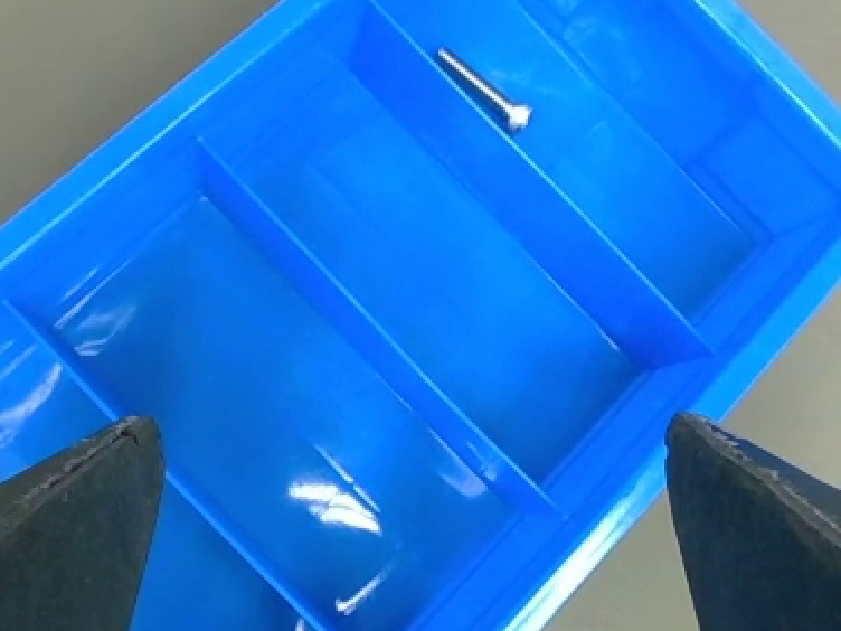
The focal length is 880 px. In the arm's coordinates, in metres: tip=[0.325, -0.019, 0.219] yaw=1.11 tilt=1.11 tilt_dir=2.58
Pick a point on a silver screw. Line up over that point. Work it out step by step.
Silver screw: at (511, 108)
Where the gripper would land: (320, 487)
Error right in the picture ≈ 0.076 m
Error up in the picture ≈ 0.159 m
Picture right, in the arm's axes = (cos(yaw), sin(yaw)) = (cos(1.11), sin(1.11)) = (0.445, 0.896)
Picture up, in the arm's axes = (-sin(yaw), cos(yaw)) = (-0.896, 0.445)
Move = error right × picture right + error up × picture up = 0.076 × (0.445, 0.896) + 0.159 × (-0.896, 0.445) = (-0.109, 0.139) m
Goal = tip + move = (0.325, -0.019) + (-0.109, 0.139) = (0.216, 0.120) m
Length of the move = √((-0.109)² + 0.139²) = 0.177 m
Lined up already (within 0.02 m)? 0.177 ≥ 0.02, so no
